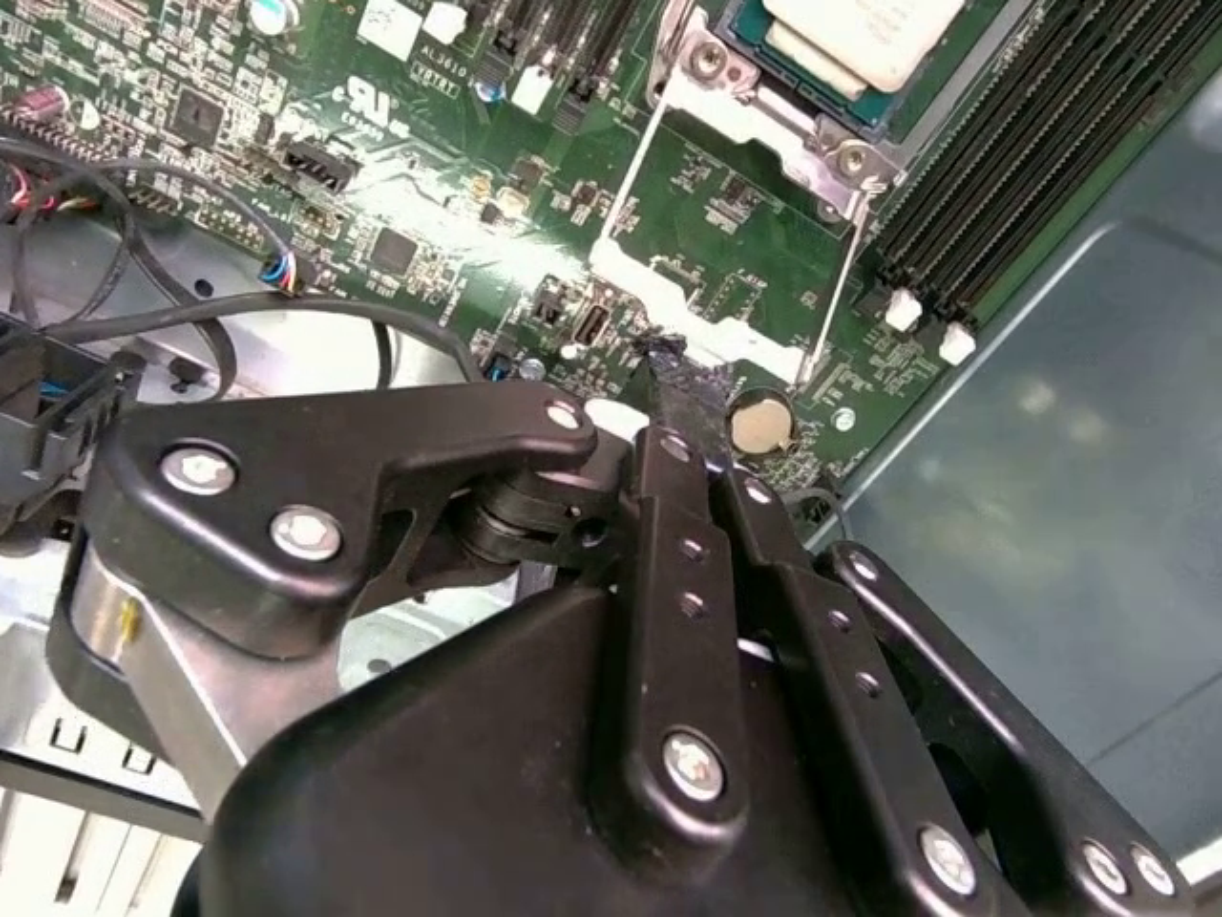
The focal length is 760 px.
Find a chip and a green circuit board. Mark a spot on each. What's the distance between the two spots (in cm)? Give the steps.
Chip: at (197, 119), depth ≈ 19.6 cm
Green circuit board: at (489, 195), depth ≈ 20.8 cm
Gap across the image ≈ 7.7 cm
Depth gap = 20.8 − 19.6 = 1.2 cm
Total distance = √(gap across the image² + depth gap²) = √(7.7² + 1.2²) = 7.8 cm
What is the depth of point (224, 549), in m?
0.065
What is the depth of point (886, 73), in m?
0.184
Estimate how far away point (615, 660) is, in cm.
7.5
